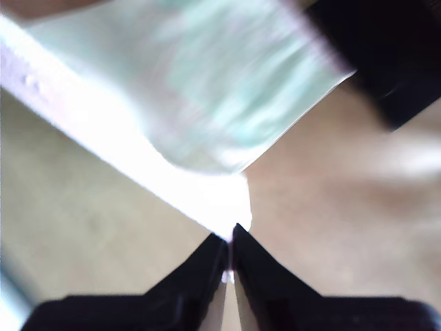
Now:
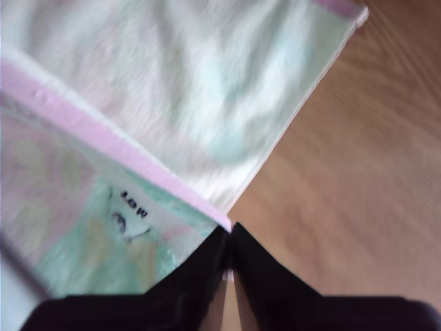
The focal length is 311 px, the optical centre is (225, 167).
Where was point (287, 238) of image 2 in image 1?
hidden
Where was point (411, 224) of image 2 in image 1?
hidden
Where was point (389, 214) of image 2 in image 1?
hidden
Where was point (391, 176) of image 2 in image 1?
hidden
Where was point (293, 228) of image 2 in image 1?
hidden
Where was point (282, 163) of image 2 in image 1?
hidden
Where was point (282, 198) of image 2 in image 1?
hidden
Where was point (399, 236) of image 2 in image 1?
hidden
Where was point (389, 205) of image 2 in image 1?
hidden
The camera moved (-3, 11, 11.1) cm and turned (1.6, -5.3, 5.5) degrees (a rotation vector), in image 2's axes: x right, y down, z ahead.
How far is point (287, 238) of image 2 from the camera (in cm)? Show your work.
In image 1: hidden, so can't triangulate
Depth ≈ 23.6 cm
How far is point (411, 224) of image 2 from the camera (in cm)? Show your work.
In image 1: hidden, so can't triangulate
Depth ≈ 23.8 cm
